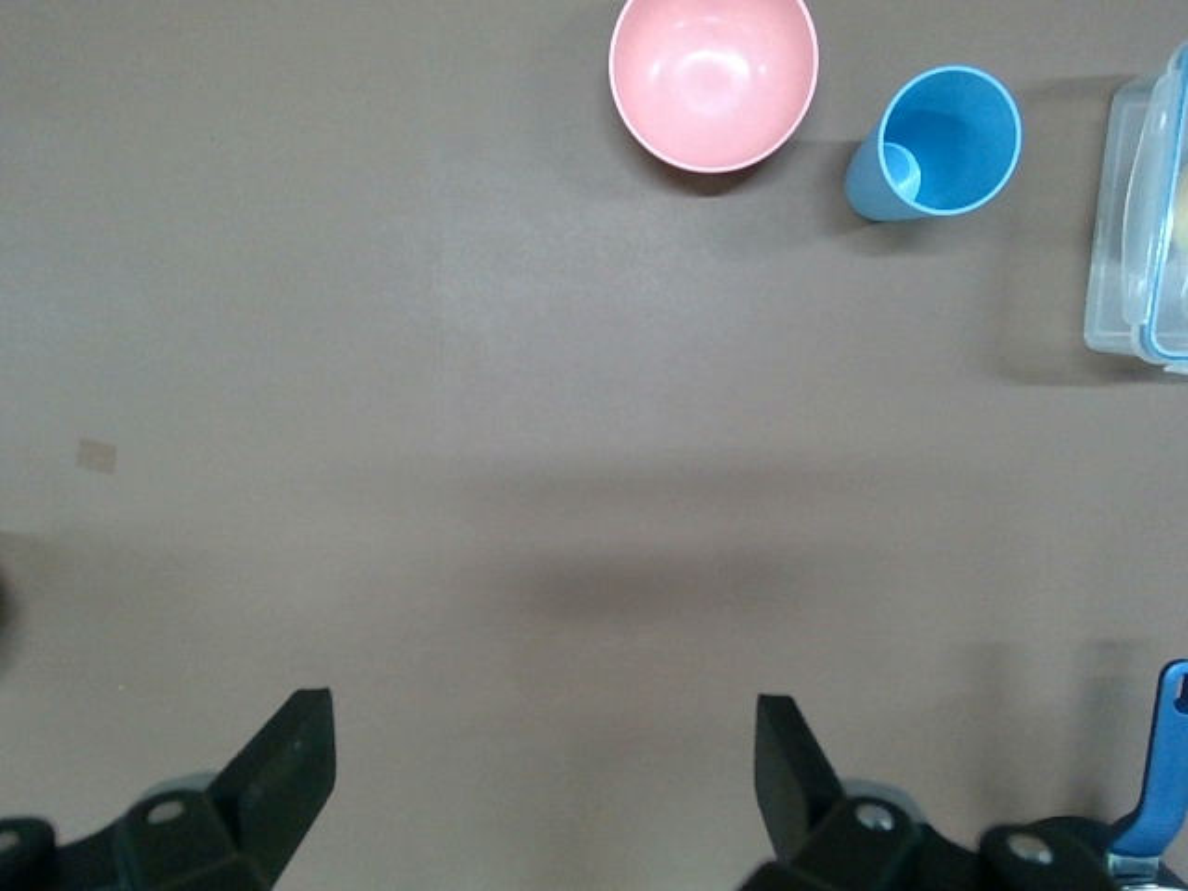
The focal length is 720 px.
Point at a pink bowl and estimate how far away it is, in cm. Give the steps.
Position in the image: (711, 75)
Edges: (611, 86), (813, 86)
Size in pixels = 813 - 611 = 202 px
True size: about 13.4 cm
Distance from the camera = focal length * true size / size in pixels = 720 * 13.4 / 202 = 47.8 cm
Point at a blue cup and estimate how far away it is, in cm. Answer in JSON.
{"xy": [938, 156], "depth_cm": 49.4}
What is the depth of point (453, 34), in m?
0.513
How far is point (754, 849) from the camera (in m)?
0.599
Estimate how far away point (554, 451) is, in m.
0.554
